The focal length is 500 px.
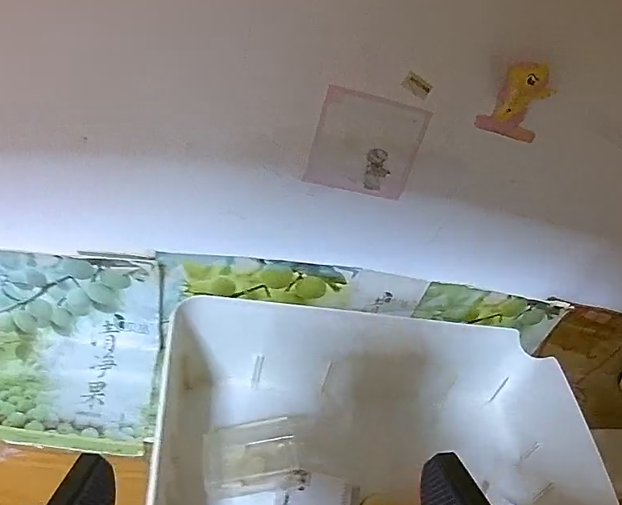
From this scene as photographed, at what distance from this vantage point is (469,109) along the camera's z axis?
1.034 ft

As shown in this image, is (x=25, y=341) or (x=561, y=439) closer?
(x=561, y=439)

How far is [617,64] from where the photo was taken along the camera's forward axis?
29.7 cm

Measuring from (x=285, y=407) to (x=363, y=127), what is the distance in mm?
223

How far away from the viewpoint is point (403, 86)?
0.303 m

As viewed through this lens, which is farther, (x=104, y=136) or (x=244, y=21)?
(x=104, y=136)

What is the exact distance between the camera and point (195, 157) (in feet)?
1.034

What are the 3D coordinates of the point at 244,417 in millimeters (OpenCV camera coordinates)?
(-51, 128, 367)

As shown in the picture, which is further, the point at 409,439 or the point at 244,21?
the point at 409,439

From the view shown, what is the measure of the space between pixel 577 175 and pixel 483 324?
0.161m

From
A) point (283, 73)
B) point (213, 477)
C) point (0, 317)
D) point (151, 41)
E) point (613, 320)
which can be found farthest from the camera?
point (613, 320)

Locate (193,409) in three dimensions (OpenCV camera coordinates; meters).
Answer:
(-0.090, 0.120, 0.360)

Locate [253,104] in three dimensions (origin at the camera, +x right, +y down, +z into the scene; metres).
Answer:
(-0.034, -0.093, 0.300)

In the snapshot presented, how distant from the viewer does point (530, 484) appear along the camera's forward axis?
0.363m

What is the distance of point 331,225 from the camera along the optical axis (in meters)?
0.358

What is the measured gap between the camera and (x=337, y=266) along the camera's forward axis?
0.379m

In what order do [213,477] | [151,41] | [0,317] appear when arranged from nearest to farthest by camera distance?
1. [151,41]
2. [213,477]
3. [0,317]

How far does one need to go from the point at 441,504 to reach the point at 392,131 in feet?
0.859

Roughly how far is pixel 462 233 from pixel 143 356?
27.9 cm

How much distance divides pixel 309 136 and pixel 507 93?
13.8 centimetres

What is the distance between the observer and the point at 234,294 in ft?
1.264

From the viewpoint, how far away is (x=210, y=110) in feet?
0.980

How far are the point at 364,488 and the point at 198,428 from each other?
13.5 cm
